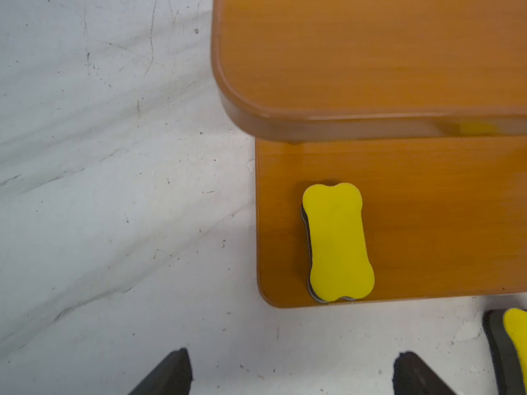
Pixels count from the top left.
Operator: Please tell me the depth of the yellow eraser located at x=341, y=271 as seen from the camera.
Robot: 6.7 inches.
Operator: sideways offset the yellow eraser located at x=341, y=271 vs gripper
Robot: Right 1.1 inches.
